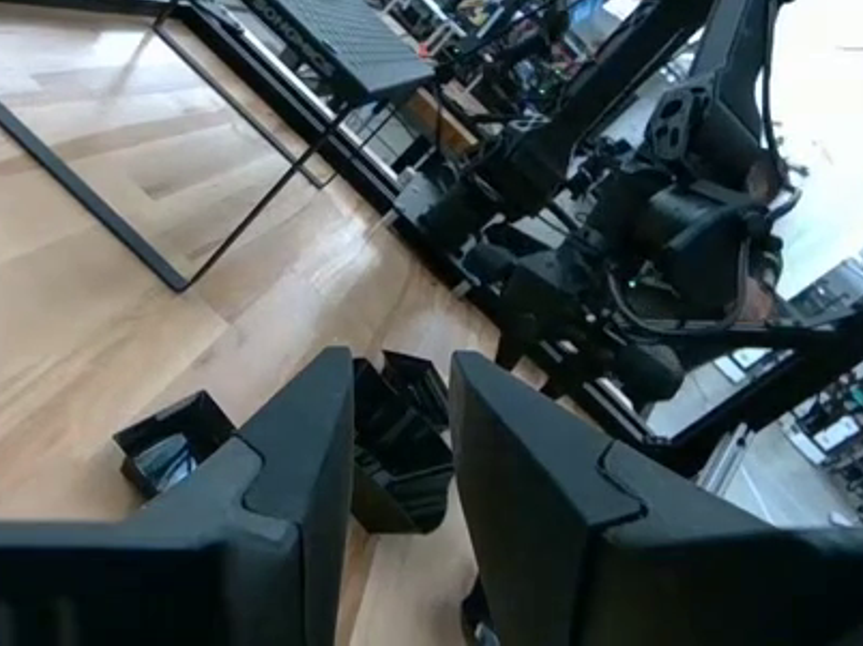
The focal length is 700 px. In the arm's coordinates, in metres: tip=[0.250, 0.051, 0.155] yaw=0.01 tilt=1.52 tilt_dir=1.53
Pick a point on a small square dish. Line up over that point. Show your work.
Small square dish: pixel (170, 443)
Going straight down, the gripper lands: below the picture
Error right in the picture ≈ 0.019 m
Error up in the picture ≈ 0.151 m
Picture right, in the arm's axes = (cos(yaw), sin(yaw)) = (cos(0.01), sin(0.01)) = (1.000, 0.010)
Picture up, in the arm's axes = (-sin(yaw), cos(yaw)) = (-0.010, 1.000)
Move = error right · picture right + error up · picture up = 0.019 · (1.000, 0.010) + 0.151 · (-0.010, 1.000) = (0.017, 0.151) m
Target = tip + move = (0.250, 0.051) + (0.017, 0.151) = (0.267, 0.202) m
Distance to move = √(0.017² + 0.151²) = 0.152 m
Lined up before moving (within 0.02 m)? 0.152 ≥ 0.02, so no
